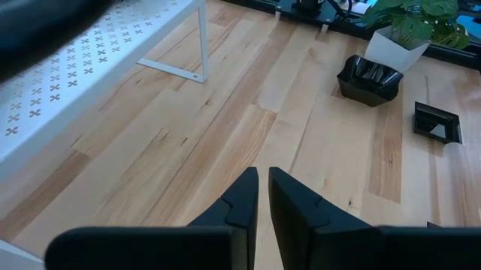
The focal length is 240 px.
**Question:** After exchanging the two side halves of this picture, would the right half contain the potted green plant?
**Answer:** no

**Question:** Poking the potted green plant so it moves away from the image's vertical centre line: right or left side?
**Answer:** left

